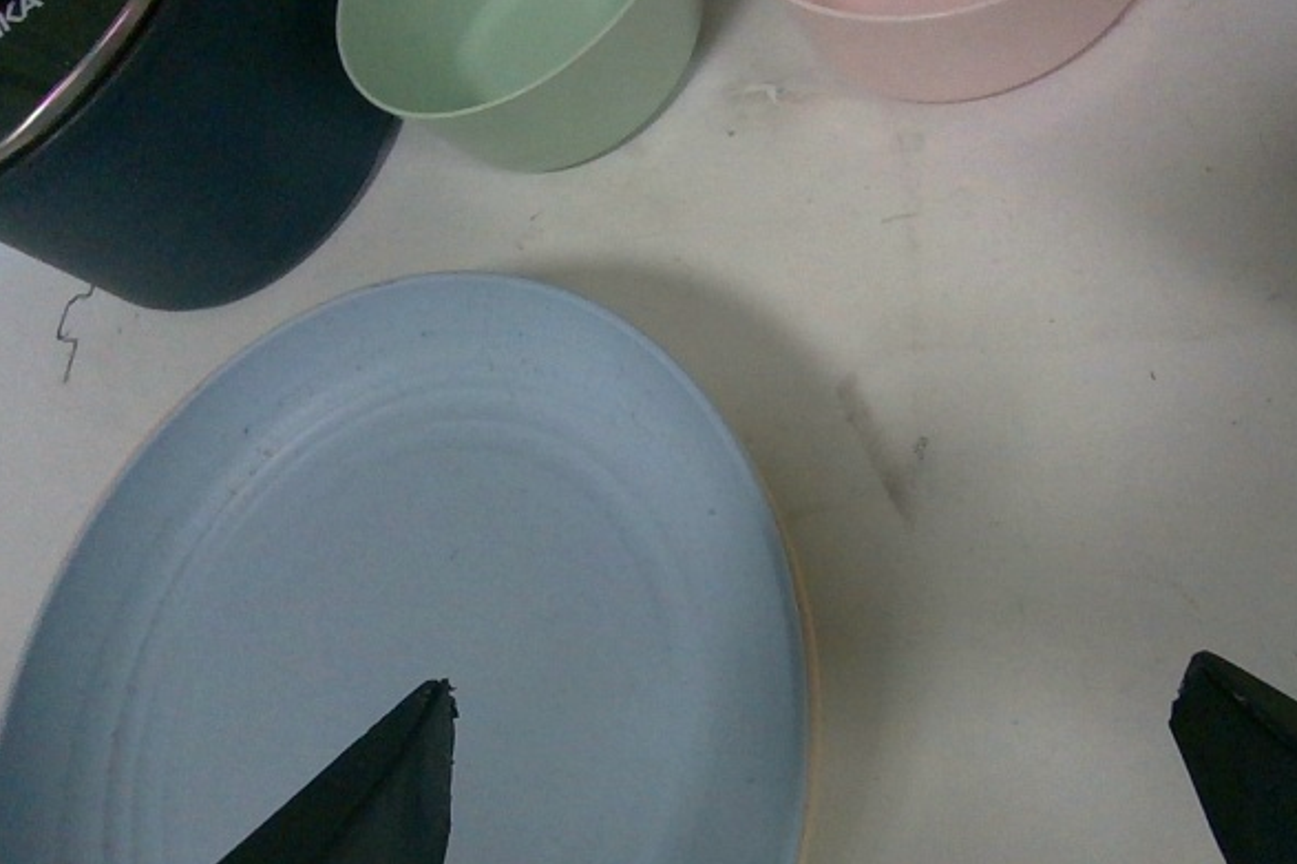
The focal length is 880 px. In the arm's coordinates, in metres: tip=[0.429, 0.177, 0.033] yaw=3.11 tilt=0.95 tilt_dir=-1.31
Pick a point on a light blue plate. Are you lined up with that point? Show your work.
Light blue plate: at (456, 478)
Going straight down, the gripper lands at: (921, 753)
Gap right in the picture ≈ -0.121 m
Gap up in the picture ≈ 0.075 m
Picture right, in the arm's axes = (cos(yaw), sin(yaw)) = (cos(3.11), sin(3.11)) = (-1.000, 0.032)
Picture up, in the arm's axes = (-sin(yaw), cos(yaw)) = (-0.032, -1.000)
Move = gap right * picture right + gap up * picture up = -0.121 * (-1.000, 0.032) + 0.075 * (-0.032, -1.000) = (0.119, -0.079) m
New position = tip + move = (0.429, 0.177) + (0.119, -0.079) = (0.548, 0.098) m
Length of the move = sqrt(0.119^2 + (-0.079)^2) = 0.143 m
Lined up (within 0.02 m)? 0.143 >= 0.02, so no
